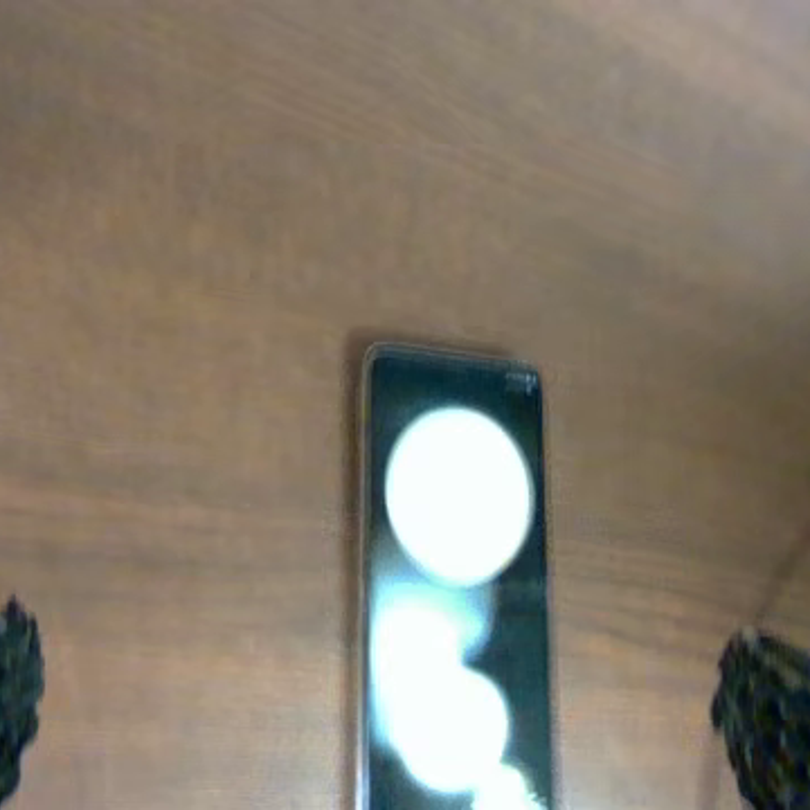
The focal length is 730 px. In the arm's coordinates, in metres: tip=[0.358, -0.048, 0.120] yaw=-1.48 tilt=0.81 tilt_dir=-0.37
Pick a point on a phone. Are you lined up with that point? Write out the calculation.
Phone: at (455, 671)
Going straight down, the gripper lands at: (197, 621)
Offset right in the image: about 0.085 m
Offset up in the image: about -0.016 m
Image right, in the arm's axes = (cos(yaw), sin(yaw)) = (cos(-1.48), sin(-1.48)) = (0.091, -0.996)
Image up, in the arm's axes = (-sin(yaw), cos(yaw)) = (0.996, 0.091)
Move = offset right * image right + offset up * image up = 0.085 * (0.091, -0.996) + (-0.016) * (0.996, 0.091) = (-0.008, -0.086) m
New position = tip + move = (0.358, -0.048) + (-0.008, -0.086) = (0.350, -0.134) m
Distance to move = sqrt((-0.008)^2 + (-0.086)^2) = 0.086 m
Lined up (within 0.02 m)? 0.086 >= 0.02, so no
